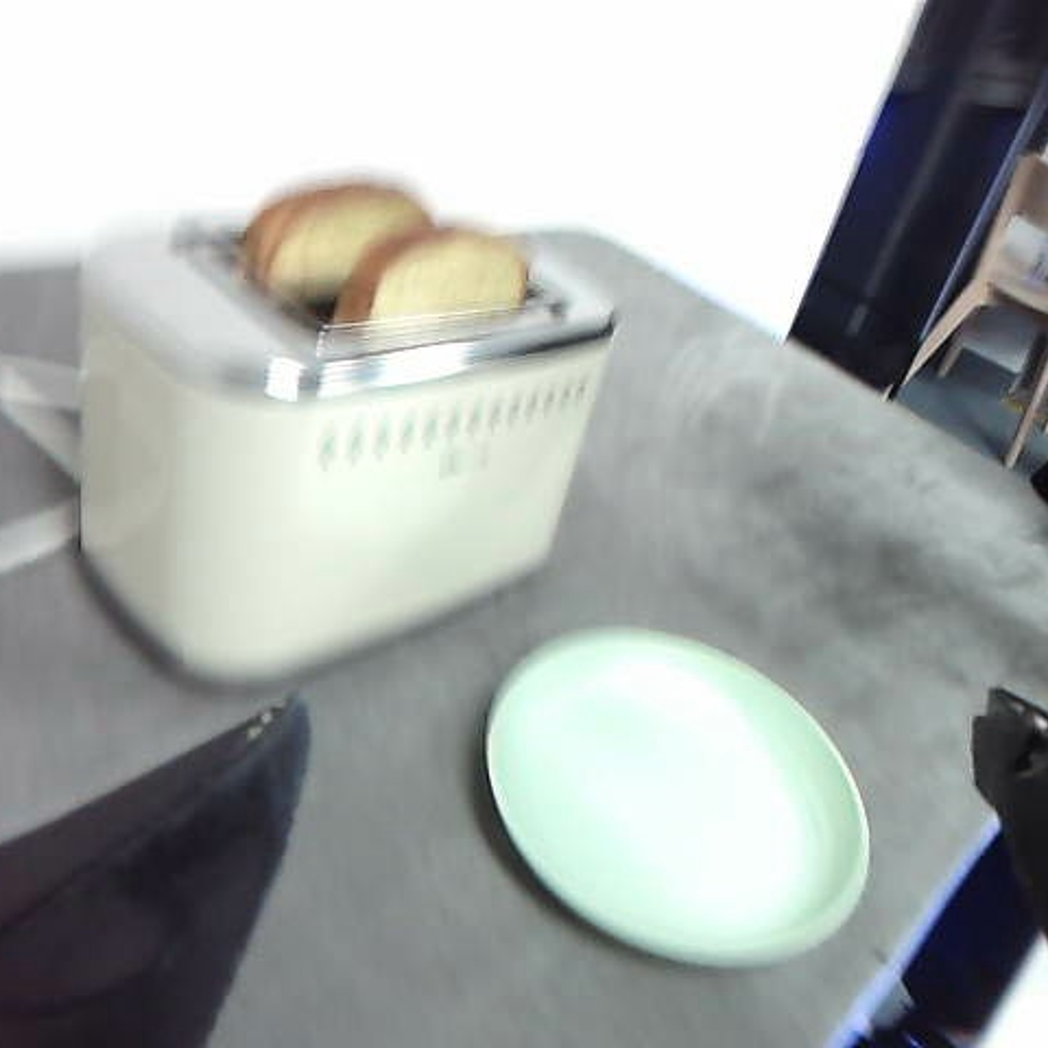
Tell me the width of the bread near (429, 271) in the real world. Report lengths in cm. 3.7 centimeters
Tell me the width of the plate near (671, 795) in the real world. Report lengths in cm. 20.4 centimeters
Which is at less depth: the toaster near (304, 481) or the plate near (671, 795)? the toaster
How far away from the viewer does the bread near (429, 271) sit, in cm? 45.0 centimeters
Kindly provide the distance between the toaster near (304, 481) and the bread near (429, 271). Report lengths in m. 0.110 meters
